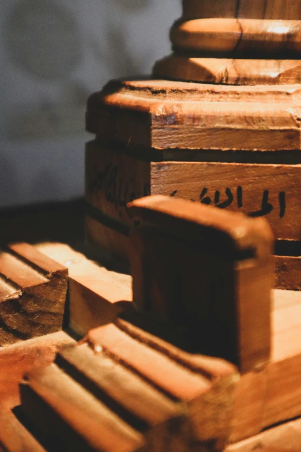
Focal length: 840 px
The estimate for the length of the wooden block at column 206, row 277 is 0.089 m.
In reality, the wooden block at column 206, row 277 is 0.063 m wide.
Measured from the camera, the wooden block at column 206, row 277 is 0.368 m away.
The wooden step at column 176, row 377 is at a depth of 0.360 m.
